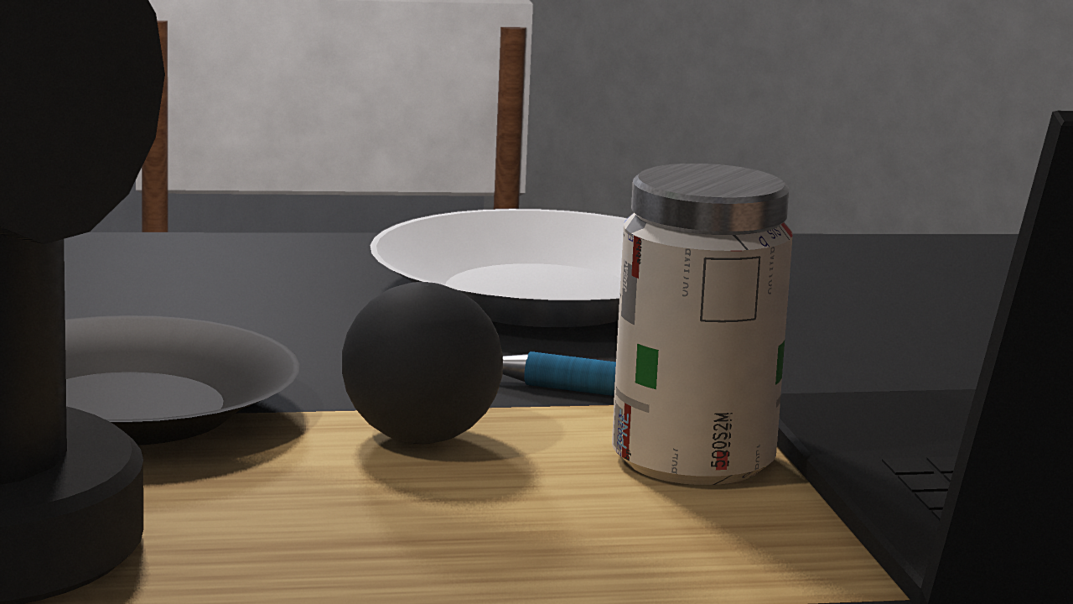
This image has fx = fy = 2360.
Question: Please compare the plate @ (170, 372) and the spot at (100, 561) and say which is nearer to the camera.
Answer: spot at (100, 561)

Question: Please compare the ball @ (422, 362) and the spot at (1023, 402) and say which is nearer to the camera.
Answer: spot at (1023, 402)

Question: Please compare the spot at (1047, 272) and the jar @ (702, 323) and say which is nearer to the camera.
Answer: spot at (1047, 272)

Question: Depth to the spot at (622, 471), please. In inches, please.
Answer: 37.7

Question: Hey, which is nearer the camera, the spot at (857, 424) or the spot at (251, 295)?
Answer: spot at (857, 424)

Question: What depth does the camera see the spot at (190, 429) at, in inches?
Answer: 37.9

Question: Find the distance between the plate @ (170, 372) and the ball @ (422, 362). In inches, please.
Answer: 6.0

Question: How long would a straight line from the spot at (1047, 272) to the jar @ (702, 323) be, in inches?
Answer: 8.1

